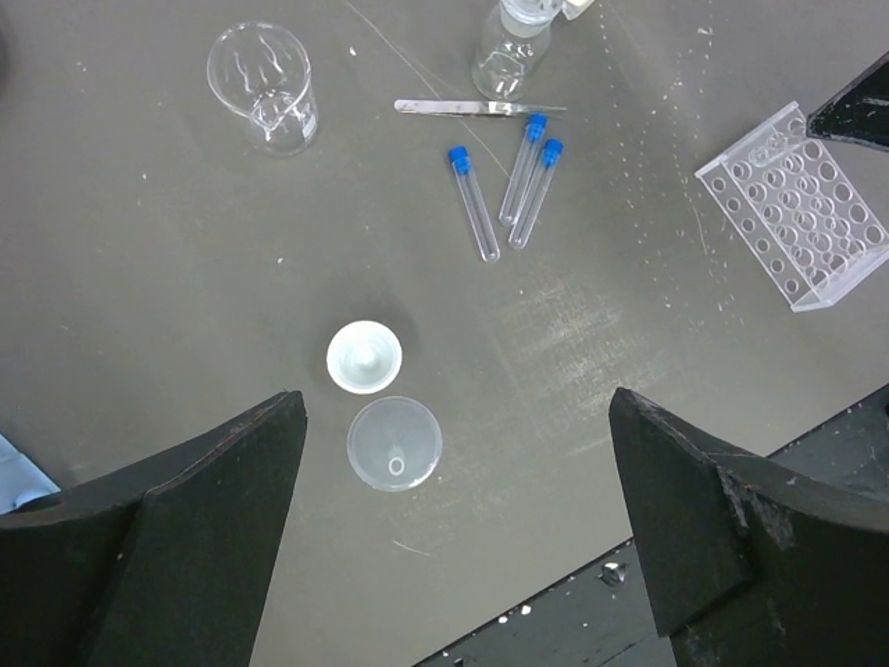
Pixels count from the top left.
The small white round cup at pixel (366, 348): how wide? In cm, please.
Something like 4.6 centimetres.
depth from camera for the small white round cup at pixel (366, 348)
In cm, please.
Looks like 34.4 centimetres.
